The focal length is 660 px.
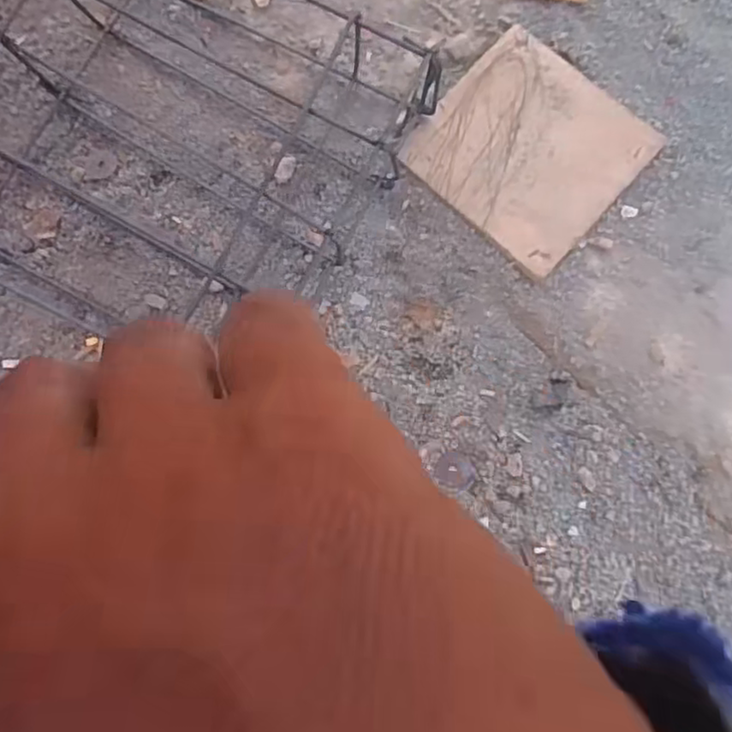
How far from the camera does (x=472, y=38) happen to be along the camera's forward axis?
1.32 m

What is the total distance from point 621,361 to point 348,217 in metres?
0.62

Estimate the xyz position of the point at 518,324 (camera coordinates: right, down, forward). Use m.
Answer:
(0.306, -0.091, 1.330)

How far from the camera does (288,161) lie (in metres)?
1.32

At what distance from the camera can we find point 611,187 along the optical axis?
1.31 meters

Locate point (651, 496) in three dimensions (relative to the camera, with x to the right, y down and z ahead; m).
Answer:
(0.563, 0.247, 1.352)

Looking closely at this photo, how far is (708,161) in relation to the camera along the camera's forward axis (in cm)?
131.7

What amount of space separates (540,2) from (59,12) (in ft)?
3.36

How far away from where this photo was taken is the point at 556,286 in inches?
52.12

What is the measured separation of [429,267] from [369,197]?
0.19 m

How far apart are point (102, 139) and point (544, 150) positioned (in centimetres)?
91.9

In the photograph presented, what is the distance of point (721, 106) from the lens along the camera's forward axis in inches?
51.39

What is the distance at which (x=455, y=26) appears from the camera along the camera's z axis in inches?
51.91

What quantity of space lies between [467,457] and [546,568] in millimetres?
265

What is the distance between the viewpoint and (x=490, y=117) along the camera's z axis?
4.303 feet

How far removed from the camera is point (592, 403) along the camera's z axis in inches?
52.73

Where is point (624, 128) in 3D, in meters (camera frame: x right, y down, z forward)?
(0.531, -0.490, 1.309)

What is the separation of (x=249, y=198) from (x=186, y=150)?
0.17 meters
